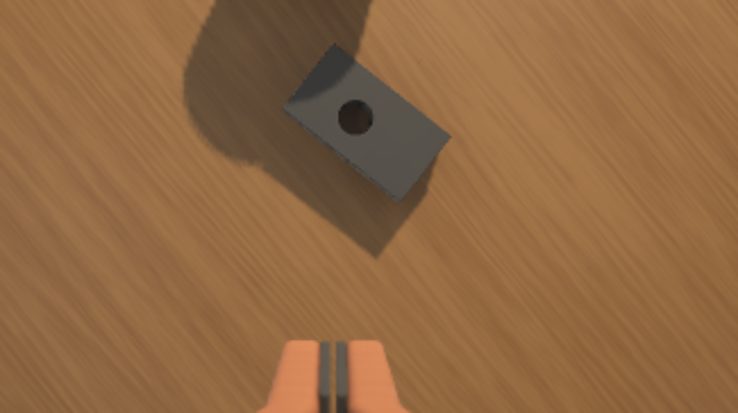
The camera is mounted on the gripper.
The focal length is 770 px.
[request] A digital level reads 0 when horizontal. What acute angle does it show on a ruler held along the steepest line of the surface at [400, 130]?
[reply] Approximately 0 deg
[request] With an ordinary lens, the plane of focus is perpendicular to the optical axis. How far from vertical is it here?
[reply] Approximately 85 deg
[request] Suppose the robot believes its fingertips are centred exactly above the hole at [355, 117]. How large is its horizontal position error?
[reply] Approximately 9 centimeters
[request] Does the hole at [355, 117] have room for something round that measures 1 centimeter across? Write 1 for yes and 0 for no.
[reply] 1
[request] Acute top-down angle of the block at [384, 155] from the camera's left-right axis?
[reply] Approximately 38 deg
